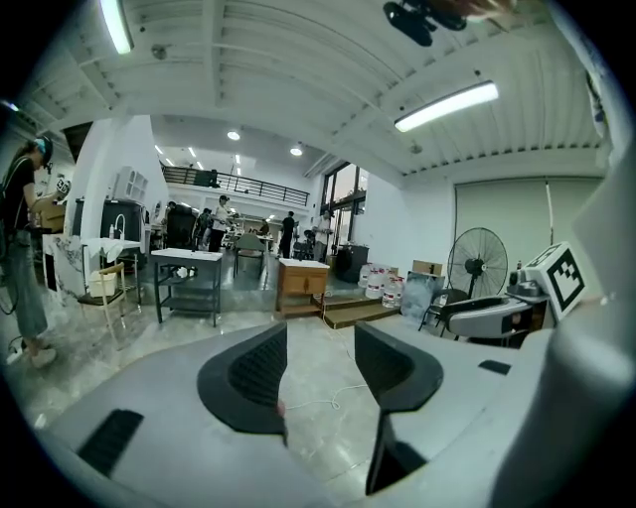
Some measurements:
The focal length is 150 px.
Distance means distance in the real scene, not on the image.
Estimate the distance that separates point 260,152 and point 321,361.
around 7.6 m
How far is point 333,297 from me, looking through this camera?
around 2.5 m
How far does the camera sit from point 446,178?
around 2.3 m
Estimate how far from the lens point 260,152 is.
around 5.7 m
What's the distance to point 290,275 from the camera position?
around 1.8 m
Can you tell how far point 376,245 is from the camera?
around 3.9 m
How far apart, point to point, are point 446,178 and point 333,297?
around 3.2 m
What's the as-the-crow-flies distance from point 376,245 to point 290,275?
around 2.9 m
